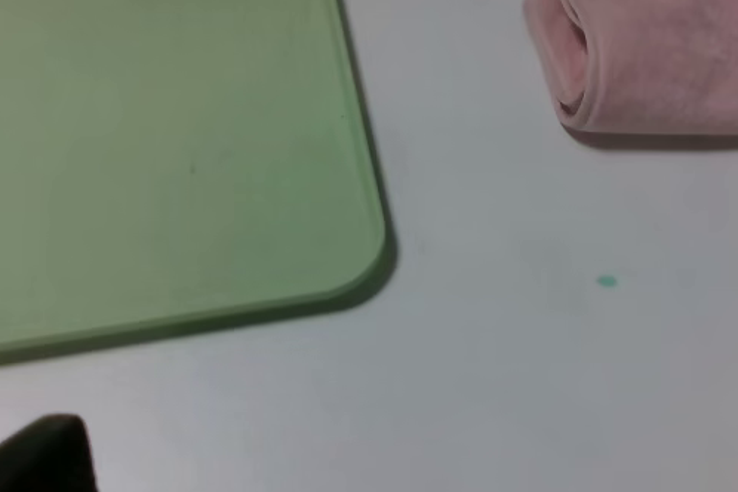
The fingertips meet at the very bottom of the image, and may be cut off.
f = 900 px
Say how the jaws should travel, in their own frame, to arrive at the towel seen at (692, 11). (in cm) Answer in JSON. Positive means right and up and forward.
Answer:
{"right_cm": 11, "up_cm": 2, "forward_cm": 30}
